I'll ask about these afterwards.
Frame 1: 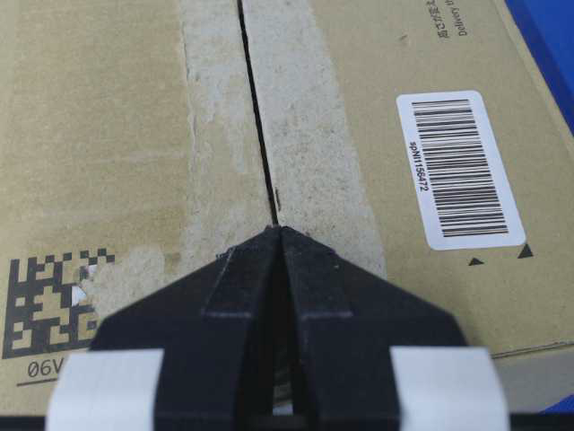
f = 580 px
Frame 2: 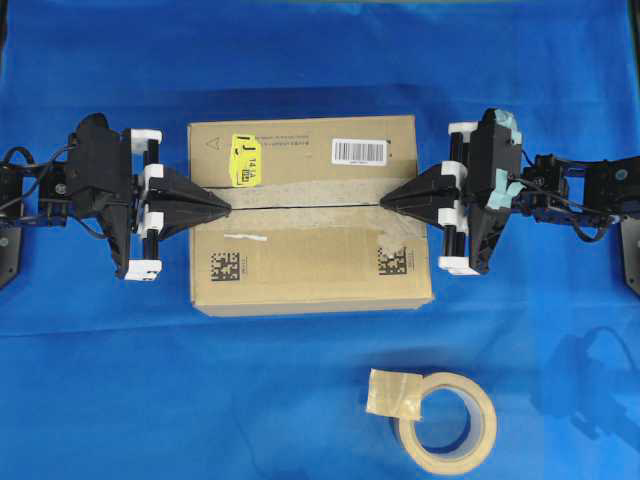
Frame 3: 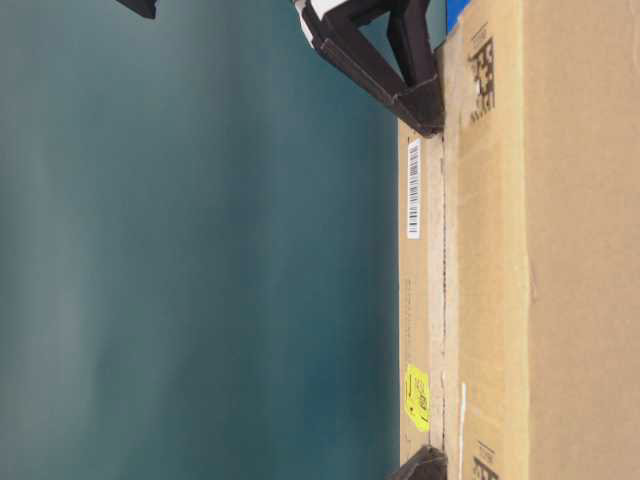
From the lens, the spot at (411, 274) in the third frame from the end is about 6.4 in away.
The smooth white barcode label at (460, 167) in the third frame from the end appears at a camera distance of 7.1 in.
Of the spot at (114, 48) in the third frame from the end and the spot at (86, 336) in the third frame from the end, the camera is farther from the spot at (114, 48) in the third frame from the end.
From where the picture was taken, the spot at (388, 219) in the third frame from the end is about 6.7 in away.
